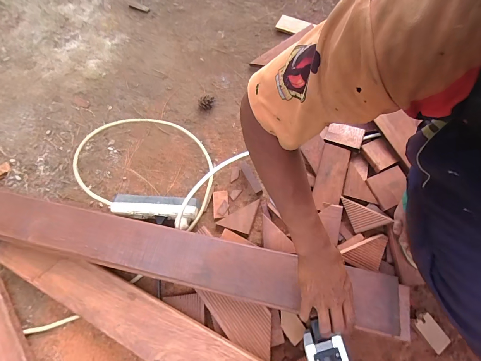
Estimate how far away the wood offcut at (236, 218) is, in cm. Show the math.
Edges: (258, 199), (245, 235)
Actual size ≈ 8.8 cm
Size in pixels = sqrt((258 - 245)^2 + (235 - 199)^2) = 38 px
Focal length ≈ 270 px
Distance = focal length * actual size / size in pixels = 270 * 8.8 / 38 = 62.5 cm
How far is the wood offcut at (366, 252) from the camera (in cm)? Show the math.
Edges: (339, 251), (384, 251)
Actual size ≈ 9.5 cm
Size in pixels = 384 - 339 = 45 px
Distance = focal length * actual size / size in pixels = 270 * 9.5 / 45 = 57.0 cm
